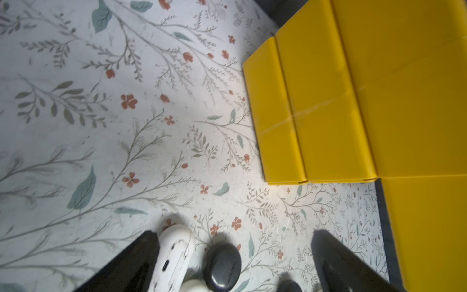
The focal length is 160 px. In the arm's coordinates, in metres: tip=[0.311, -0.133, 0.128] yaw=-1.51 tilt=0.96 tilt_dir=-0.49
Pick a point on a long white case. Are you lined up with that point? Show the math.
Long white case: pixel (174, 255)
Going straight down, the gripper lands at: (172, 220)
Gap right in the picture ≈ -0.002 m
Gap up in the picture ≈ -0.027 m
Picture right, in the arm's axes = (cos(yaw), sin(yaw)) = (cos(-1.51), sin(-1.51)) = (0.061, -0.998)
Picture up, in the arm's axes = (-sin(yaw), cos(yaw)) = (0.998, 0.061)
Move = gap right · picture right + gap up · picture up = -0.002 · (0.061, -0.998) + (-0.027) · (0.998, 0.061) = (-0.027, 0.000) m
New position = tip + move = (0.311, -0.133) + (-0.027, 0.000) = (0.284, -0.133) m
Length of the move = √((-0.027)² + 0.000²) = 0.027 m
Lined up (within 0.02 m)? 0.027 ≥ 0.02, so no
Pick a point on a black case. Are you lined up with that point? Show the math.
Black case: pixel (222, 265)
Going straight down, the gripper lands at: (172, 220)
Gap right in the picture ≈ 0.057 m
Gap up in the picture ≈ -0.047 m
Picture right, in the arm's axes = (cos(yaw), sin(yaw)) = (cos(-1.51), sin(-1.51)) = (0.061, -0.998)
Picture up, in the arm's axes = (-sin(yaw), cos(yaw)) = (0.998, 0.061)
Move = gap right · picture right + gap up · picture up = 0.057 · (0.061, -0.998) + (-0.047) · (0.998, 0.061) = (-0.043, -0.060) m
New position = tip + move = (0.311, -0.133) + (-0.043, -0.060) = (0.268, -0.193) m
Length of the move = √((-0.043)² + (-0.060)²) = 0.074 m
Lined up (within 0.02 m)? 0.074 ≥ 0.02, so no
